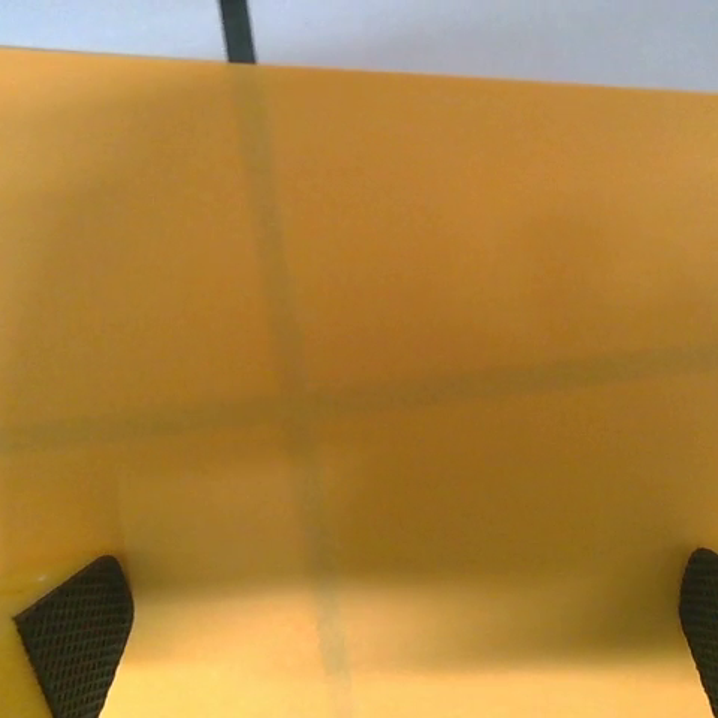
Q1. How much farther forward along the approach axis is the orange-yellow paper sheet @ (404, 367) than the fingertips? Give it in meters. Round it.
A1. 0.01

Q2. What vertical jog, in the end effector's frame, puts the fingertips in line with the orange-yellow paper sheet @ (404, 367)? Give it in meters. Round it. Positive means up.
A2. 0.03

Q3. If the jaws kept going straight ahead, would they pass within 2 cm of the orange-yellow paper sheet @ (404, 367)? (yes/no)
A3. No

